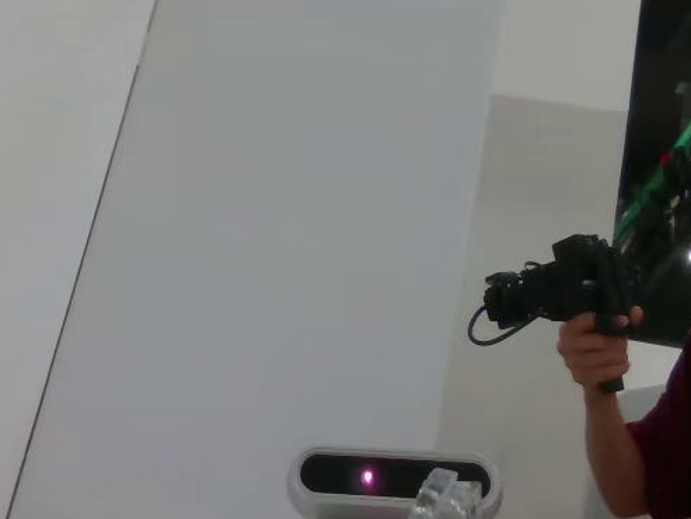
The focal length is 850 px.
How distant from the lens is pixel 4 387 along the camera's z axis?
30.56 inches

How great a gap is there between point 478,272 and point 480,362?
21.6 cm

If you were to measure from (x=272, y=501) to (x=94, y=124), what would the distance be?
427 millimetres

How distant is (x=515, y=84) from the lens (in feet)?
7.151

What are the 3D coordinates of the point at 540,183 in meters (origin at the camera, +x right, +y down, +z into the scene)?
(0.471, -0.185, 2.114)

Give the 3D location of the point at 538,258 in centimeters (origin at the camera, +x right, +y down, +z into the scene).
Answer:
(45.9, -0.1, 207.0)

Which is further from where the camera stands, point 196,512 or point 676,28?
point 676,28

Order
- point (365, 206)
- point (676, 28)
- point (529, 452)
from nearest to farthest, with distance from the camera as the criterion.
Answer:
1. point (365, 206)
2. point (529, 452)
3. point (676, 28)

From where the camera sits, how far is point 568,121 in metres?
2.146

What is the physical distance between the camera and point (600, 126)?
2.138 metres

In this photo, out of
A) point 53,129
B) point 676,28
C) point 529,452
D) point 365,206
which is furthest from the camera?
point 676,28

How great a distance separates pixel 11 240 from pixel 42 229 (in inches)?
2.31

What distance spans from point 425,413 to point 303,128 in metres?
0.340

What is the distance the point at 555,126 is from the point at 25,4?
1.639m

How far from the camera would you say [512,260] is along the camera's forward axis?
6.809 feet

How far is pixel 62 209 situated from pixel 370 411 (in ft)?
1.217

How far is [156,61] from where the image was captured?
97.2 cm

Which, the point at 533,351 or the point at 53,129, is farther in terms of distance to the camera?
the point at 533,351

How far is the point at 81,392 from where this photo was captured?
86.2cm

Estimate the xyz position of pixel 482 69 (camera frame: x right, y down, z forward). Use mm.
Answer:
(156, -216, 991)

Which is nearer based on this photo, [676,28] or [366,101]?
[366,101]

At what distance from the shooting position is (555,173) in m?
2.117

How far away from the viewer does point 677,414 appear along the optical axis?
3.498 ft
